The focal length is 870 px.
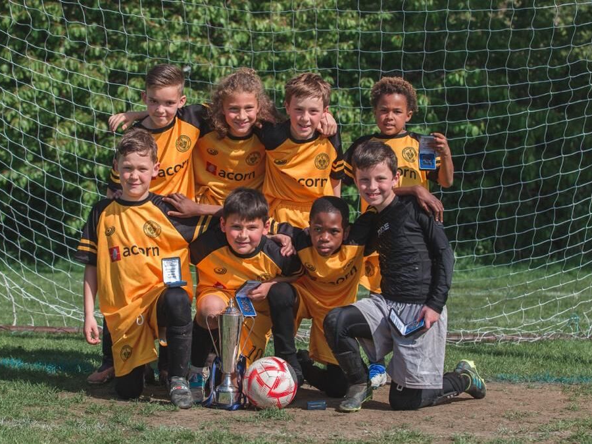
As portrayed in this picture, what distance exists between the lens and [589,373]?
16.3 ft

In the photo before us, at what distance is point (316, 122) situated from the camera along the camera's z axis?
4.74 meters

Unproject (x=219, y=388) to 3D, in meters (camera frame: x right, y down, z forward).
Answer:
(-0.37, 0.80, 4.20)

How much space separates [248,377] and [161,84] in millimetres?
1610

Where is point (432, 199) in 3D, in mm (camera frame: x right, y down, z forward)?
(669, -110, 4281)

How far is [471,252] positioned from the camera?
31.6 ft

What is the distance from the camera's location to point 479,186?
10.1 m

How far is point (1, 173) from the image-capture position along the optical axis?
881 centimetres

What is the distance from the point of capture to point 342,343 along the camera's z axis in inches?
166

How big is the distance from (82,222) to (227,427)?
257 inches

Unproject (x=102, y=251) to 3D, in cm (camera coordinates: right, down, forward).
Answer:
(-98, 15, 440)

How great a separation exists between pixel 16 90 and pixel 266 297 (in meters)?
5.34

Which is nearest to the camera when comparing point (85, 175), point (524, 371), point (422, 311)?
point (422, 311)

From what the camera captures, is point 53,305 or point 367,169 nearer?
point 367,169

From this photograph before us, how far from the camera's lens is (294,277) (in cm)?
455

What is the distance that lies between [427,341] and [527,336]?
2.22m

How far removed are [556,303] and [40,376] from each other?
476 cm

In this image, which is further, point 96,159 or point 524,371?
point 96,159

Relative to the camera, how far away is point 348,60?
9.46 m

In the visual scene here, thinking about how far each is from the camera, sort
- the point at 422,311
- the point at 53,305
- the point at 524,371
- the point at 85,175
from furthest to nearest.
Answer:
the point at 85,175 > the point at 53,305 > the point at 524,371 > the point at 422,311

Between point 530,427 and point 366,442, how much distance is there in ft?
2.60

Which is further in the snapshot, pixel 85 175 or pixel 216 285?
pixel 85 175

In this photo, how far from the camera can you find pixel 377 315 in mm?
4302
